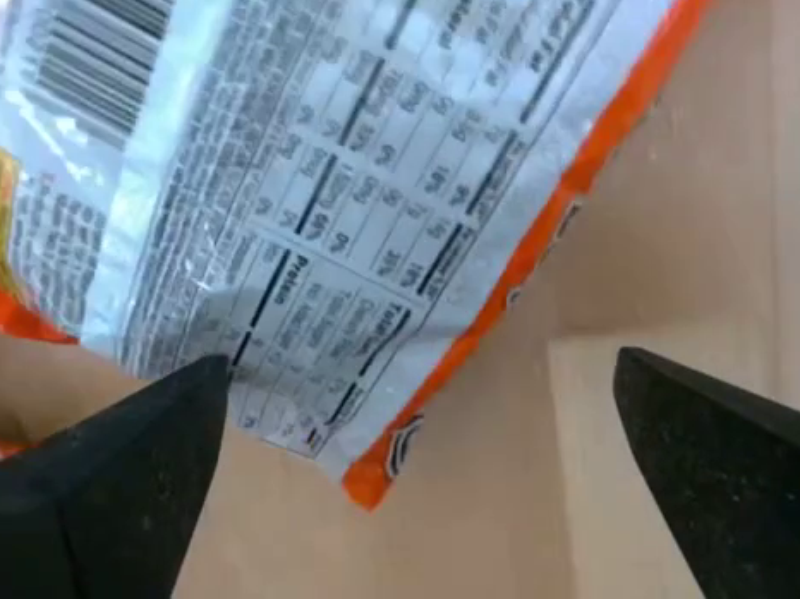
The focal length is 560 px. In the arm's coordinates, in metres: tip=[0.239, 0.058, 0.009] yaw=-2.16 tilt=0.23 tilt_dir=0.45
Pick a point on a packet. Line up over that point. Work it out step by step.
Packet: at (268, 170)
Spot straight below the gripper: (423, 387)
Error right in the picture: about -0.024 m
Error up in the picture: about 0.042 m
Picture right, in the arm's axes = (cos(yaw), sin(yaw)) = (cos(-2.16), sin(-2.16)) = (-0.556, -0.831)
Picture up, in the arm's axes = (-sin(yaw), cos(yaw)) = (0.831, -0.556)
Move = error right * picture right + error up * picture up = -0.024 * (-0.556, -0.831) + 0.042 * (0.831, -0.556) = (0.048, -0.003) m
Target = tip + move = (0.239, 0.058) + (0.048, -0.003) = (0.287, 0.055) m
Length of the move = sqrt(0.048^2 + (-0.003)^2) = 0.048 m
Lined up already (within 0.02 m)? 0.048 >= 0.02, so no
